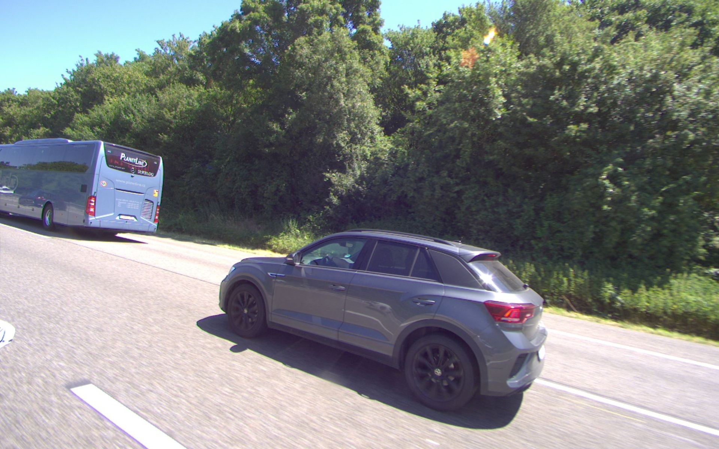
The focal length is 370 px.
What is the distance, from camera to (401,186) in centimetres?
1870

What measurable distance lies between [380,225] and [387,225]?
34cm

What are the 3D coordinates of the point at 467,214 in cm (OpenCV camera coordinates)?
(479, -85, 1664)

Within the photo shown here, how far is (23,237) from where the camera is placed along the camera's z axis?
11.6 meters

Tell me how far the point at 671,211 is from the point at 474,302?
43.6 feet

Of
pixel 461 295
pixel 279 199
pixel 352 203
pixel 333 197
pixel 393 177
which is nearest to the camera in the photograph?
pixel 461 295

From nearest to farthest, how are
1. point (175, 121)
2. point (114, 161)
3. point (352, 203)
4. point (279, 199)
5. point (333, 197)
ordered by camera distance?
point (114, 161)
point (352, 203)
point (333, 197)
point (279, 199)
point (175, 121)

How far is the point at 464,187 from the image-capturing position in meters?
16.4

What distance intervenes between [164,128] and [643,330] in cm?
2997

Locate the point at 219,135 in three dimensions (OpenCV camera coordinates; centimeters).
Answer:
(-1015, -682, 2647)

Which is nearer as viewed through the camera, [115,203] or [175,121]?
[115,203]

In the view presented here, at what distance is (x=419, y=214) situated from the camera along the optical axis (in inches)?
708

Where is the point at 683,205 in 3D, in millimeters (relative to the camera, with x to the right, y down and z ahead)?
(10678, -911, 12221)

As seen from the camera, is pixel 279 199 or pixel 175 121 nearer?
pixel 279 199

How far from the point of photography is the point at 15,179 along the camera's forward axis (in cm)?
1624

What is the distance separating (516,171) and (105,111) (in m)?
38.4

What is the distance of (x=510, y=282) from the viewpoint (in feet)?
10.7

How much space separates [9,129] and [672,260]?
238ft

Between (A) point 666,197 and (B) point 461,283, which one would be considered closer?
(B) point 461,283

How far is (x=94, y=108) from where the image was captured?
34742 mm

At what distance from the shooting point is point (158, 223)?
13.7 meters

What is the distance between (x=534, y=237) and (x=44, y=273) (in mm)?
15729

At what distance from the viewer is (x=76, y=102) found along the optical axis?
122 ft
